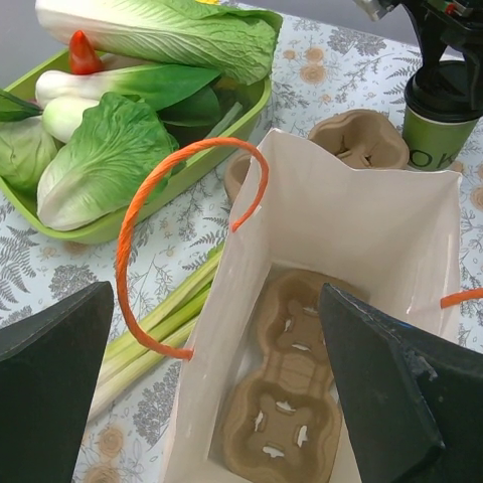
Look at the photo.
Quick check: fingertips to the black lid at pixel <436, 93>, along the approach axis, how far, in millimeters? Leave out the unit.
311
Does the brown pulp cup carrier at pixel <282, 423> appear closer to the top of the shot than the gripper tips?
no
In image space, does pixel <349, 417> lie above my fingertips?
no
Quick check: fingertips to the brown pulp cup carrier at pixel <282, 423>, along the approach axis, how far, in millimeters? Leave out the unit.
38
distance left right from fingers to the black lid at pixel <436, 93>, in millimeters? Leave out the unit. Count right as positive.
231
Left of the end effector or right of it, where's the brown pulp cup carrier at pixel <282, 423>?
right
